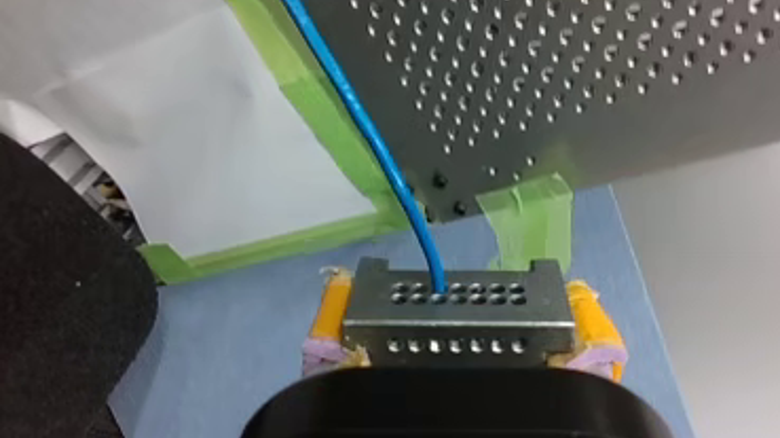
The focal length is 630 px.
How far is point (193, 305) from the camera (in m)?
0.727
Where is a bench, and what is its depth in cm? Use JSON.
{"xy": [637, 30], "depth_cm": 36.6}
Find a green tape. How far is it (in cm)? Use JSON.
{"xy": [301, 94], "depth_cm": 45.1}
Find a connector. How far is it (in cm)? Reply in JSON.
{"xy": [455, 305], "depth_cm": 11.4}
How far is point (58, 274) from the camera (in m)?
0.570
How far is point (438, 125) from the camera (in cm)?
44.4
